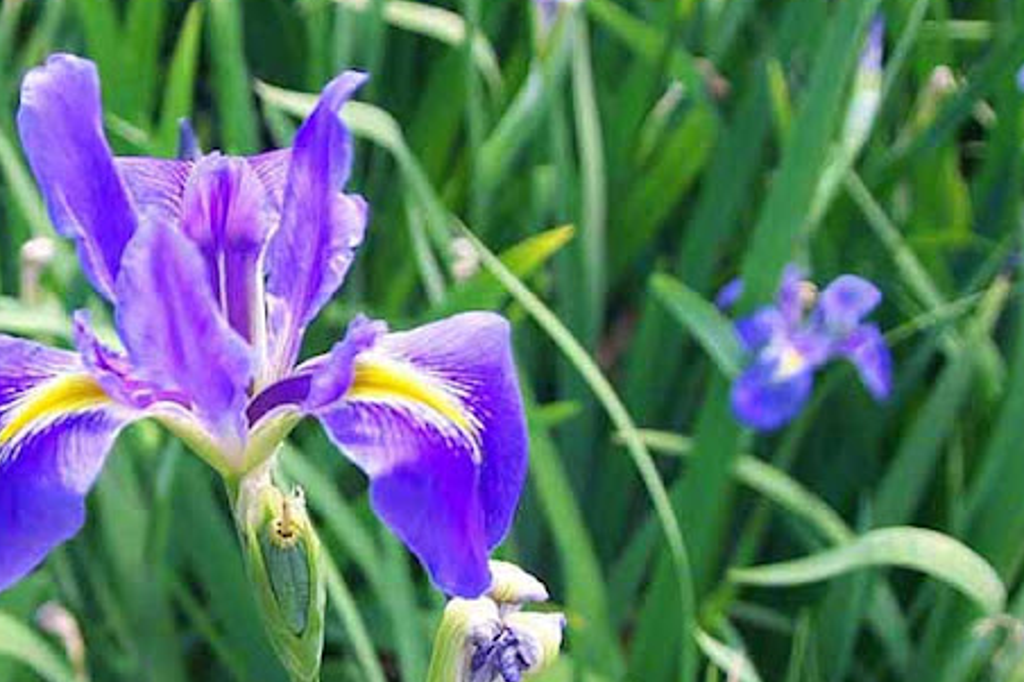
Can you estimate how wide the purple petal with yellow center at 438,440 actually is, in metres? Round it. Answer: 0.03 m
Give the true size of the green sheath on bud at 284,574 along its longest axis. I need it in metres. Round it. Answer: 0.03 m
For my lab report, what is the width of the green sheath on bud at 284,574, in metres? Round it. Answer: 0.01 m
